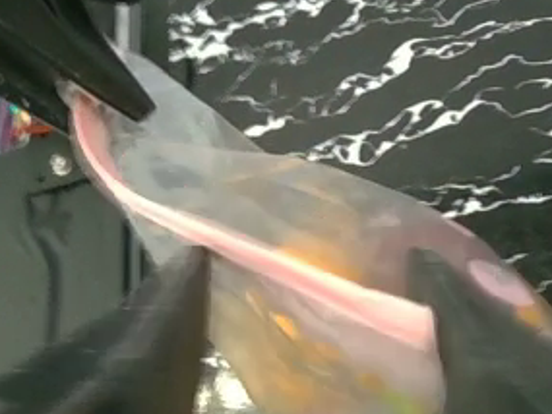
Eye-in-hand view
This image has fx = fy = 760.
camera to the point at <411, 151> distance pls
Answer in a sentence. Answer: The range from the camera to the point at <411, 151> is 49 centimetres.
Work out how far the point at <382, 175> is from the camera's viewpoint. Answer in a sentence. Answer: The distance from the camera to the point at <382, 175> is 49 centimetres.
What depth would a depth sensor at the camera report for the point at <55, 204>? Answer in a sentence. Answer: Seen from the camera, the point at <55, 204> lies at a depth of 57 centimetres.
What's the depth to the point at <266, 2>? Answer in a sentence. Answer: Relative to the camera, the point at <266, 2> sits at a depth of 59 centimetres.
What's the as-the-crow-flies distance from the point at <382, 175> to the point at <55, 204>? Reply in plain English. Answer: Straight-line distance, the point at <382, 175> to the point at <55, 204>: 24 centimetres.
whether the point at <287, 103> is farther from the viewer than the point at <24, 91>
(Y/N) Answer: Y
